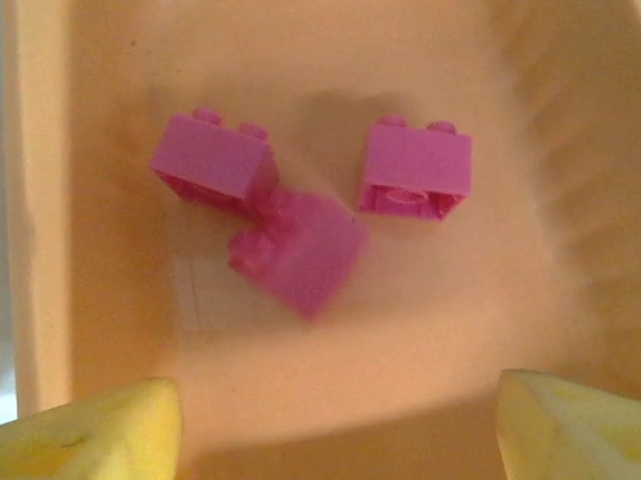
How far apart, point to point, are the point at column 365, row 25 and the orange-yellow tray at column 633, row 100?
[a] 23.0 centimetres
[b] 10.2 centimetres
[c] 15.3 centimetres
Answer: b
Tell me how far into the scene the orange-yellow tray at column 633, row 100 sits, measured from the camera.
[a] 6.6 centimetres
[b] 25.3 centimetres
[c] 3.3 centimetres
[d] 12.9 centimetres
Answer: d
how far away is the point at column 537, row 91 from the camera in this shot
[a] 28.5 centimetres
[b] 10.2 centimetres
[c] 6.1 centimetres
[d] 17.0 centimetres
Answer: d
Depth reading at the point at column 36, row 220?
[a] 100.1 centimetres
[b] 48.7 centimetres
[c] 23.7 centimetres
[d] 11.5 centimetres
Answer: d
